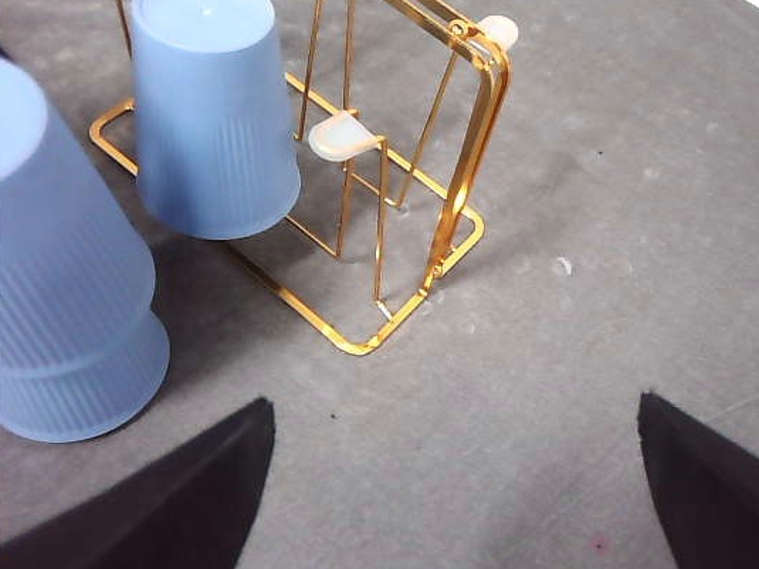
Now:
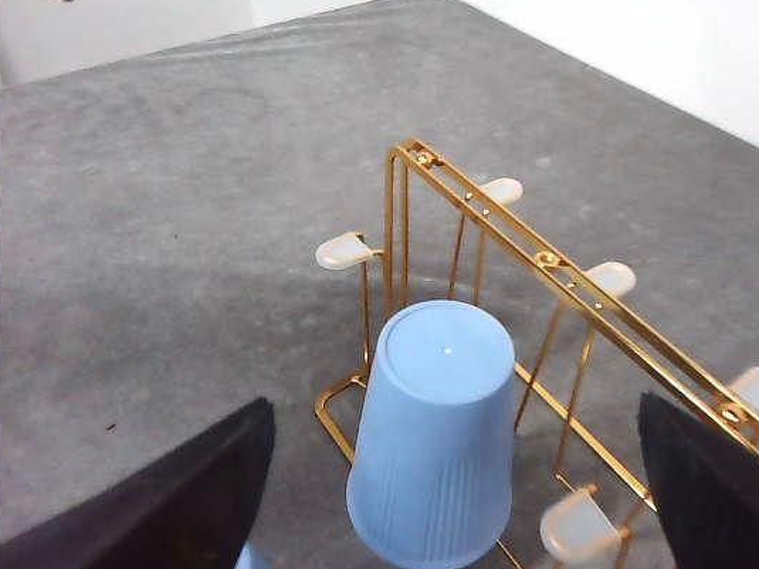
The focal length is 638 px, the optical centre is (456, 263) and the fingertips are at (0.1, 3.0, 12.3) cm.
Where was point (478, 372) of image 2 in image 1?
[241, 27]
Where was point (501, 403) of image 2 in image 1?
[267, 58]
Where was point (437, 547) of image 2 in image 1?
[233, 209]
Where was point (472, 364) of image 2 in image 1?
[234, 21]
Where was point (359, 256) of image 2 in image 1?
out of view
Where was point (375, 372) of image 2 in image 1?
[133, 32]
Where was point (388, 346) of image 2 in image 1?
[142, 8]
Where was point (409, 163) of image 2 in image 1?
out of view
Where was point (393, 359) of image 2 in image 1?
[150, 18]
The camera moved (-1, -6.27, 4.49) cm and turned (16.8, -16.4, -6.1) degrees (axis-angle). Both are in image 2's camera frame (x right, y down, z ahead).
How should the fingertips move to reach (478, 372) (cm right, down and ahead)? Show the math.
In image 1: (241, 27)
Lens distortion: small
Without the rotation = (241, 27) rotated by (-16.8, 16.4, 6.1) degrees = (453, 221)
Shift in y = 221 - 372 = -151 px
Pixels from centre = 221 - 263 = -42 px
Depth = (focal length * move down - pixels from centre * move ahead) / shift = (638 * (-6.27) - (-42) * 4.49) / (-151) = (-4000.26 - (-188.58)) / (-151) = -3811.68 / (-151) = 25.2 cm
Right of the camera = (x - centre x) * depth / focal length = (478 - 456) * 25.2 / 638 = 0.9 cm
Down from the camera = (y - centre y) * depth / focal length = (372 - 263) * 25.2 / 638 = 4.3 cm
Offset = (right, down, depth) - fingertips = (0.9, 4.3, 25.2) - (0.1, 3.0, 12.3) = (0.8, 1.3, 12.9) cm
Would the fingertips close on that exact spot? no
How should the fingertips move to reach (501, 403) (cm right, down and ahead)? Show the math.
In image 1: (267, 58)
Lens distortion: small
Without the rotation = (267, 58) rotated by (-16.8, 16.4, 6.1) degrees = (471, 249)
Shift in y = 249 - 403 = -154 px
Pixels from centre = 249 - 263 = -14 px
Depth = (focal length * move down - pixels from centre * move ahead) / shift = (638 * (-6.27) - (-14) * 4.49) / (-154) = (-4000.26 - (-62.86)) / (-154) = -3937.4 / (-154) = 25.6 cm
Right of the camera = (x - centre x) * depth / focal length = (501 - 456) * 25.6 / 638 = 1.8 cm
Down from the camera = (y - centre y) * depth / focal length = (403 - 263) * 25.6 / 638 = 5.6 cm
Offset = (right, down, depth) - fingertips = (1.8, 5.6, 25.6) - (0.1, 3.0, 12.3) = (1.7, 2.6, 13.3) cm
Would the fingertips close on that exact spot? no
